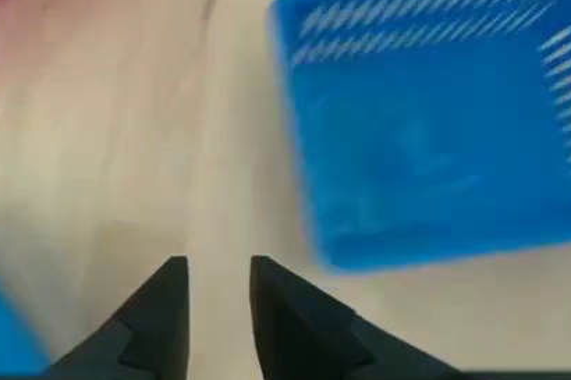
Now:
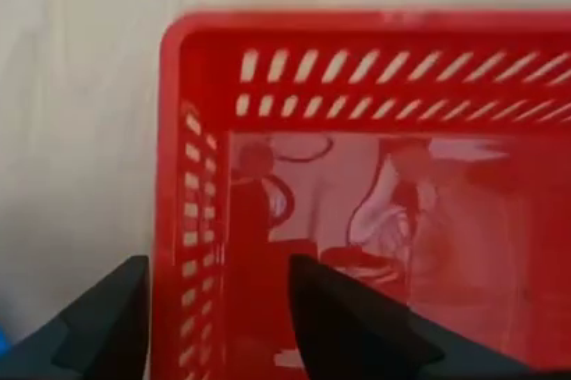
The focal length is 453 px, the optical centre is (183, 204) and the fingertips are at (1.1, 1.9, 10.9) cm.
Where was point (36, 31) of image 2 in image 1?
[25, 88]
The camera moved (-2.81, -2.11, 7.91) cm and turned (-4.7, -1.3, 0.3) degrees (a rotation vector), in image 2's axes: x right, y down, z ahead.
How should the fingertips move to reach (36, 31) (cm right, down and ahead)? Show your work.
Match in image 1: (25, 88)
Lens distortion: small
Without the rotation = (25, 88) rotated by (4.7, 1.3, -0.3) degrees = (32, 49)
Disparity in y = 49 - 31 = 18 px
Pixels from centre = 49 - 204 = -155 px
Depth = (focal length * move down - pixels from centre * move ahead) / disparity = (453 * (-2.11) - (-155) * 7.91) / 18 = (-955.83 - (-1226.05)) / 18 = 270.22 / 18 = 15.0 cm
Right of the camera = (x - centre x) * depth / focal length = (36 - 183) * 15.0 / 453 = -4.9 cm
Down from the camera = (y - centre y) * depth / focal length = (31 - 204) * 15.0 / 453 = -5.7 cm
Offset = (right, down, depth) - fingertips = (-4.9, -5.7, 15.0) - (1.1, 1.9, 10.9) = (-6.0, -7.6, 4.1) cm
Would closing now pinch that exact spot? no
